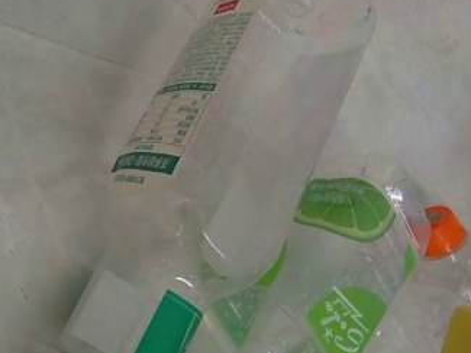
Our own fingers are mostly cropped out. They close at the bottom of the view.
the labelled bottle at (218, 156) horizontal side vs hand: right
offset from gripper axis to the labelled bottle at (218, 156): 0.02m right / 0.02m down
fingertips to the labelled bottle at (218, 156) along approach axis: 0.10m
